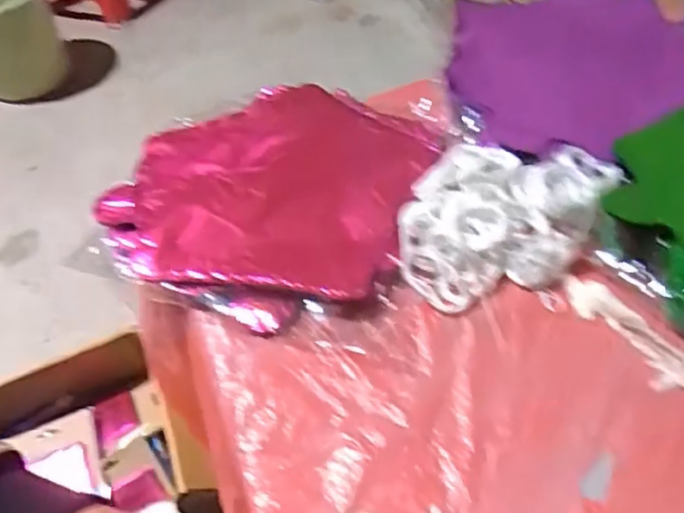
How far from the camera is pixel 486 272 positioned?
0.439 metres

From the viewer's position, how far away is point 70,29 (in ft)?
6.798

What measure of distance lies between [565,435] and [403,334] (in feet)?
0.396

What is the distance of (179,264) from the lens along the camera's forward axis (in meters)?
0.457

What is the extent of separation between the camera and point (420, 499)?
1.177 ft

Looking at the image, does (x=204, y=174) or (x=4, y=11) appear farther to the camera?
(x=4, y=11)

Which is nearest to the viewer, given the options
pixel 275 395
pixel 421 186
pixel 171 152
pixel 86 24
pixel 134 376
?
pixel 275 395

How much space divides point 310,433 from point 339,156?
229mm

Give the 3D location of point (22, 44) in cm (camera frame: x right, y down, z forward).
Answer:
(-81.0, -54.1, 166.1)

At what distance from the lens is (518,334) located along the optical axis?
16.48 inches

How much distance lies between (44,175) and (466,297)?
1.503 meters

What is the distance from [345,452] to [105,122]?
1.617m

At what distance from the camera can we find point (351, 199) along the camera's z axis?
48.8cm

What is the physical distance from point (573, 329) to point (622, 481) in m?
0.105

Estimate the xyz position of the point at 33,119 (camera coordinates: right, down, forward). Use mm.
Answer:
(-859, -383, 1819)

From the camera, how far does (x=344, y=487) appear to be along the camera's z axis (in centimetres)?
36.4

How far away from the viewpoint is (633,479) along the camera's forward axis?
0.345 m

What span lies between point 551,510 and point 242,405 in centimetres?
19.7

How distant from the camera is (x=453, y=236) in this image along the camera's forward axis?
16.83 inches

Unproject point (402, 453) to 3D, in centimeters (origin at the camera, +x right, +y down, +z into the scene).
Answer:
(3.6, 11.8, 37.3)

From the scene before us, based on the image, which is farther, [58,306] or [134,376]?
[58,306]

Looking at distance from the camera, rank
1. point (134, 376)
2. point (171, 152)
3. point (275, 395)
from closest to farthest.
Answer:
point (275, 395) → point (171, 152) → point (134, 376)
